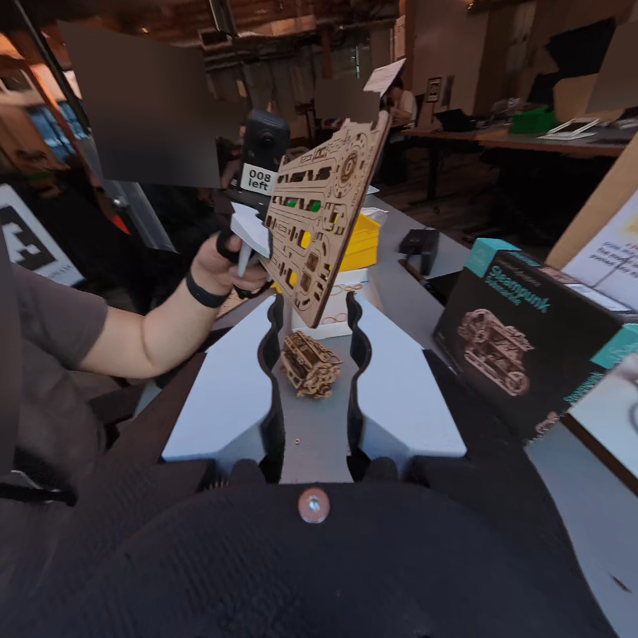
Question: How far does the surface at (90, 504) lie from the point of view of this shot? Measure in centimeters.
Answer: 5.4 cm.

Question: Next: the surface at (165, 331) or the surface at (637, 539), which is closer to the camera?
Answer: The surface at (637, 539) is closer.

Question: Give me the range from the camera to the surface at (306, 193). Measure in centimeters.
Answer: It's 17.9 cm away.

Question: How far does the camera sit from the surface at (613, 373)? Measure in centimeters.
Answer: It's roughly 35.8 cm from the lens.

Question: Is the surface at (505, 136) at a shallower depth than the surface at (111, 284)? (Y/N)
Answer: Y

